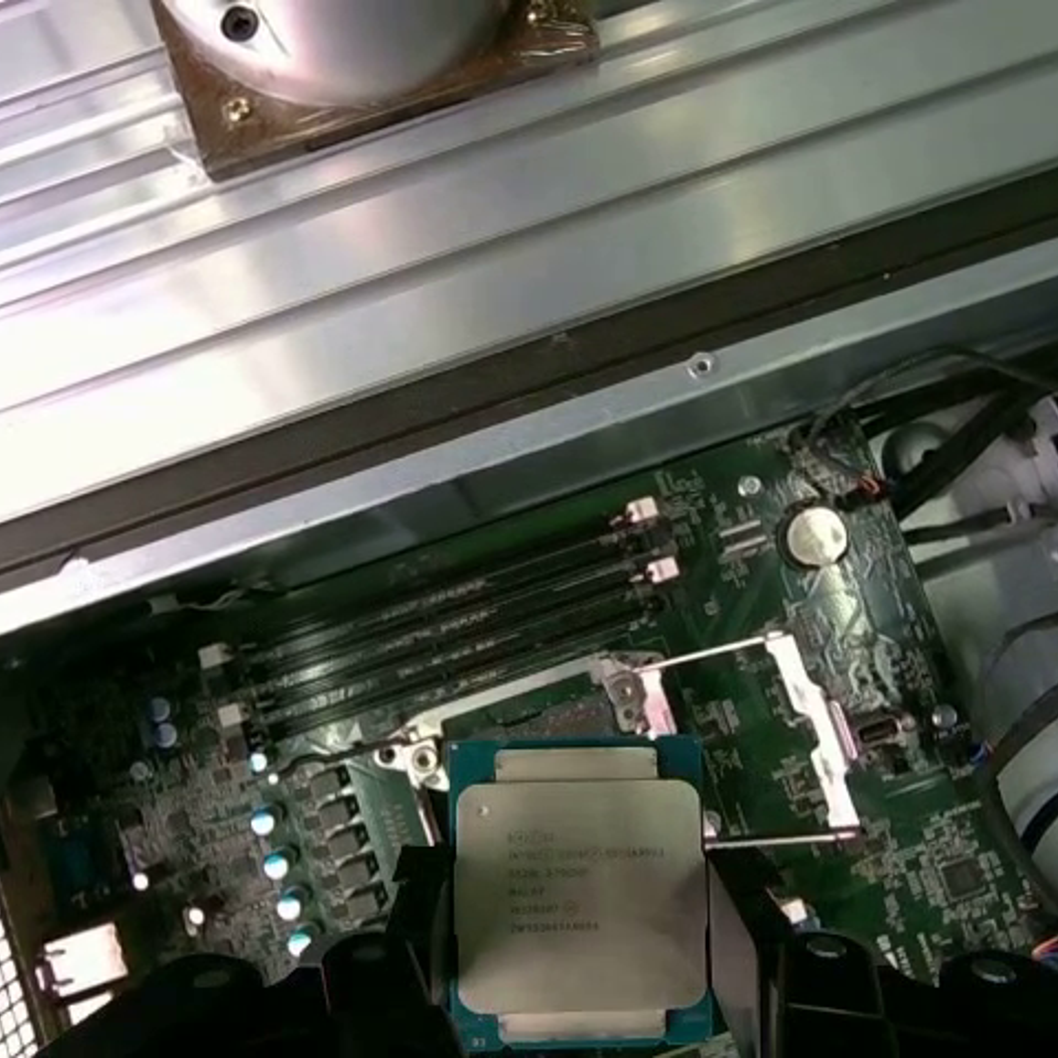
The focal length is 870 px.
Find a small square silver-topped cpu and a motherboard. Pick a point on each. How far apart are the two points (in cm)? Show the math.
Small square silver-topped cpu: at (580, 876), depth ≈ 14.6 cm
Motherboard: at (243, 754), depth ≈ 27.9 cm
Offset in the image plane ≈ 10.1 cm
Depth offset = 27.9 − 14.6 = 13.3 cm
Straight-line distance = √(offset in the image plane² + depth offset²) = √(10.1² + 13.3²) = 16.7 cm
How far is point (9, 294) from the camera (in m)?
0.326
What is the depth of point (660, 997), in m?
0.145
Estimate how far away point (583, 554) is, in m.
0.296
